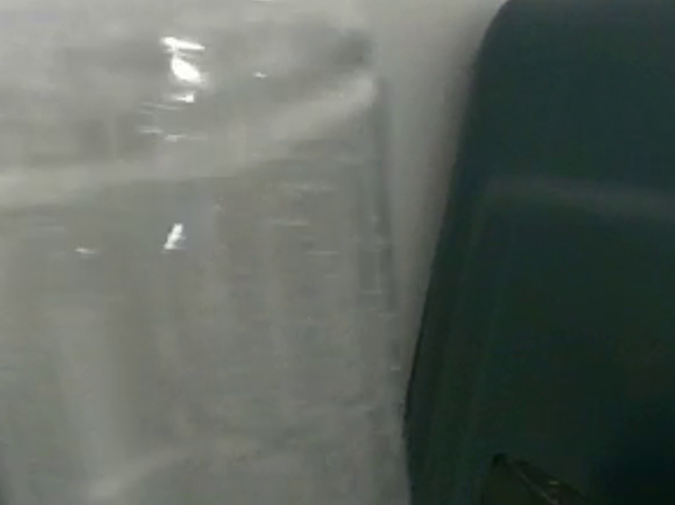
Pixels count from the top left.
Q1. Can you measure the surface at (494,345) to the surface at (471,196)?
[1] 0.015 metres [2] 0.004 metres [3] 0.008 metres [4] 0.030 metres
A1. [4]

Q2. Seen from the camera, which is farther off, the surface at (410,143) or the surface at (601,324)?
[1] the surface at (410,143) [2] the surface at (601,324)
A2. [1]

Q3. In this picture, how far from the camera is the surface at (471,196)?
[1] 0.183 metres [2] 0.345 metres [3] 0.648 metres
A3. [1]

Q4. Give me the range from the camera to the surface at (334,301).
[1] 0.175 metres [2] 0.302 metres [3] 0.902 metres [4] 0.522 metres
A4. [1]

Q5. What's the distance to the surface at (343,413) from the camera position?
[1] 0.097 metres [2] 0.052 metres [3] 0.180 metres
A5. [3]

